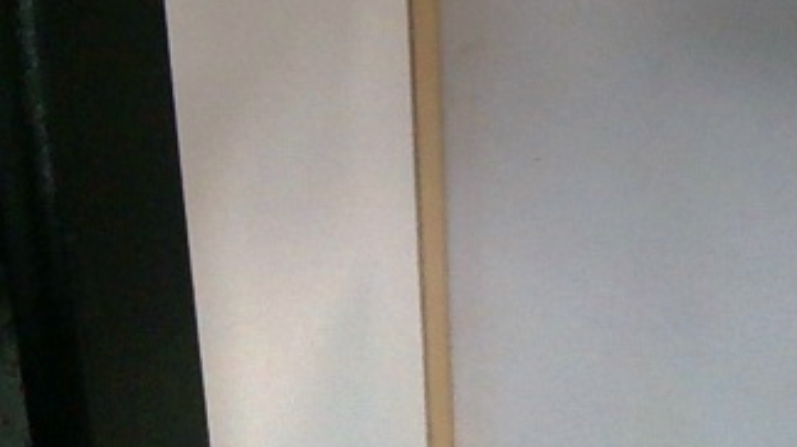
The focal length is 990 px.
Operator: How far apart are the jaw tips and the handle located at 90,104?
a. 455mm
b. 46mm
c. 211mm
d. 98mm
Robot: b.
